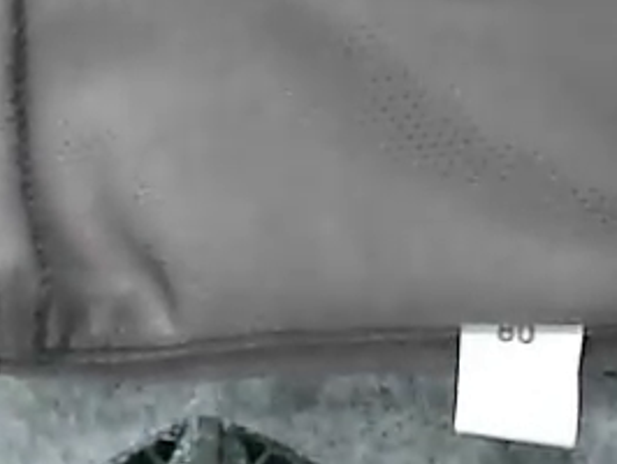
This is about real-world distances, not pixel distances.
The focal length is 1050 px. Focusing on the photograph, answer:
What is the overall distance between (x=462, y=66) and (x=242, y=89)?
28 mm

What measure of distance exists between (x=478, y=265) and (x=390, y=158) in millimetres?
17

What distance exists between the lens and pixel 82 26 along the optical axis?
13.7cm

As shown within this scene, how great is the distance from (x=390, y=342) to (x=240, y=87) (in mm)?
38

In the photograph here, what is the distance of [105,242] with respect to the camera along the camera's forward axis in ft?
0.416

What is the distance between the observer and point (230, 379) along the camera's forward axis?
0.449ft

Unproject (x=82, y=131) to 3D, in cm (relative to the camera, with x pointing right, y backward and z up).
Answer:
(-2.9, -13.4, 1.3)

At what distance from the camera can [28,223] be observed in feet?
0.412

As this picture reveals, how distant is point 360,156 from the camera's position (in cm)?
13.4

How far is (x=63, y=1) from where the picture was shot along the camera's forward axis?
0.137m

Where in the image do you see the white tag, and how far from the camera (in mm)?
[520, 381], 127 mm

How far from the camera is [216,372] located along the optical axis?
5.11 inches

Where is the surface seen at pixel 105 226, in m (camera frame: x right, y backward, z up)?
(-0.025, -0.128, 0.001)

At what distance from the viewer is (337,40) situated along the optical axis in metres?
0.136
